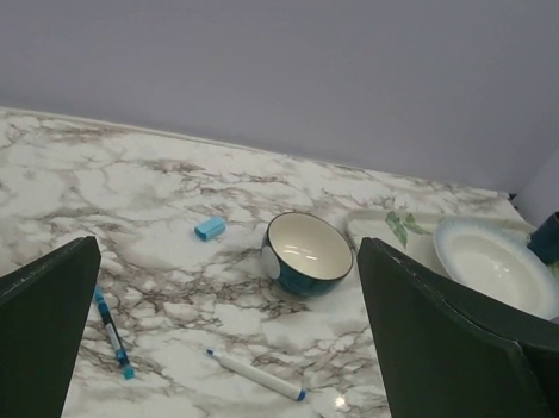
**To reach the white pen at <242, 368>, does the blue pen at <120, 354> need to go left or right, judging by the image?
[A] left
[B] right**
B

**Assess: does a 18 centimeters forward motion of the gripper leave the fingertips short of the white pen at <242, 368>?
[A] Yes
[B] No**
B

